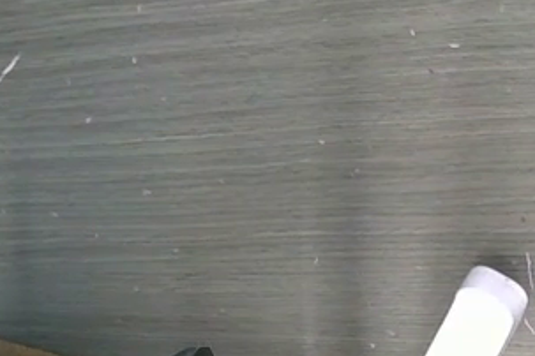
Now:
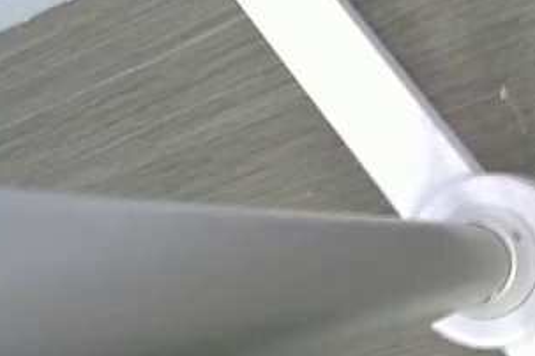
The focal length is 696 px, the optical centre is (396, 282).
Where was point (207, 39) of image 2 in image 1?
out of view
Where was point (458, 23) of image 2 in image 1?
out of view
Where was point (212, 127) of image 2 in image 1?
out of view
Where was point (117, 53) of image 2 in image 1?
out of view
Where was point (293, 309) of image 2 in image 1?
out of view
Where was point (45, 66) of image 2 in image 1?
out of view
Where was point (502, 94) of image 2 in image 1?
out of view
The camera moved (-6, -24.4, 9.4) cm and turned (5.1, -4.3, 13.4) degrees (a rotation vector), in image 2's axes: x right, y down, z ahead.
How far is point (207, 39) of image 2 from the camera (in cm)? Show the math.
Match in image 1: out of view, so can't triangulate
Depth ≈ 27.5 cm
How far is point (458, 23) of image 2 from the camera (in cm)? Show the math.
Match in image 1: out of view, so can't triangulate
Depth ≈ 24.4 cm
